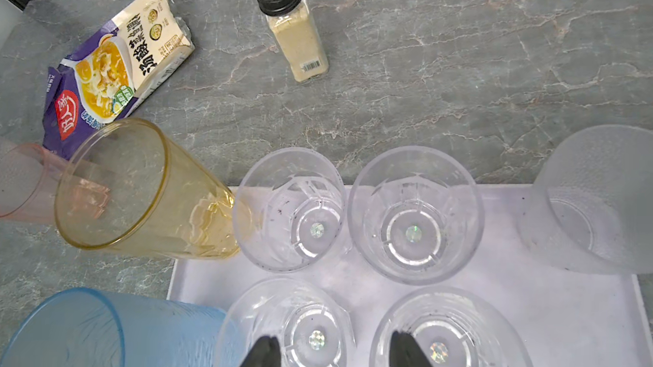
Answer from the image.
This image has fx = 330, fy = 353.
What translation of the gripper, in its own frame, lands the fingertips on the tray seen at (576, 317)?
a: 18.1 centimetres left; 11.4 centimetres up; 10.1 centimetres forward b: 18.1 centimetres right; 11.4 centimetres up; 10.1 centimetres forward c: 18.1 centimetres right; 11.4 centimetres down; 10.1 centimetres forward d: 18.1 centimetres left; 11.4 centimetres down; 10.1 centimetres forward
c: 18.1 centimetres right; 11.4 centimetres down; 10.1 centimetres forward
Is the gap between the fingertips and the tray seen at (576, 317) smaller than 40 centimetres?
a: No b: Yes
b: Yes
